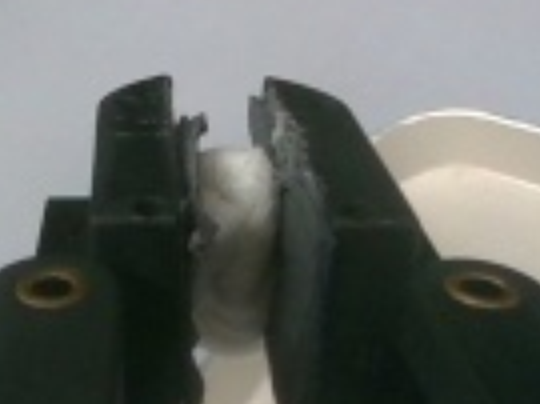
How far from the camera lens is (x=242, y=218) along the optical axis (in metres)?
0.094

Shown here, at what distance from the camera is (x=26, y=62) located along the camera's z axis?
0.385m

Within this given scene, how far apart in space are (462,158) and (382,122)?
3.6cm

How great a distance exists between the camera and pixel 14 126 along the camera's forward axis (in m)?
0.360

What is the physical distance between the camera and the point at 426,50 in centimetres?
31.1

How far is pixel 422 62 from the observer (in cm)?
30.9

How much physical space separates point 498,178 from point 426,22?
78 millimetres

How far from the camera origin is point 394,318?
80mm

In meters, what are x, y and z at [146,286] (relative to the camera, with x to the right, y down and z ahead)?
(-0.011, 0.007, 0.078)

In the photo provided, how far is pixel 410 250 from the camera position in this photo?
78 mm

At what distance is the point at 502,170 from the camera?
0.876 feet

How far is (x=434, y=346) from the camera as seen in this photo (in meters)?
0.070

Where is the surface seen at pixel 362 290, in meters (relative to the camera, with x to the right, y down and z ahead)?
(0.008, 0.007, 0.079)

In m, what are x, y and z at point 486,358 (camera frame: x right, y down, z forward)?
(0.015, 0.011, 0.066)

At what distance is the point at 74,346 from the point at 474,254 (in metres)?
0.206
